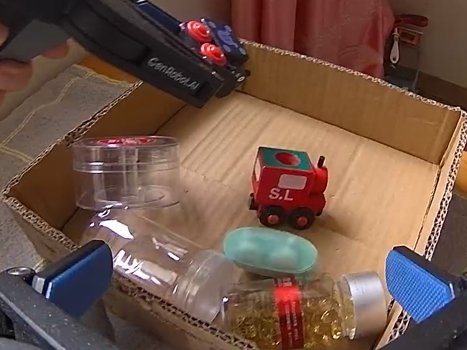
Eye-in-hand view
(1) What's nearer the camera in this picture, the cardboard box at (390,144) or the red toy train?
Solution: red toy train
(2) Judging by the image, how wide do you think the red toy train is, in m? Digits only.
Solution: 0.052
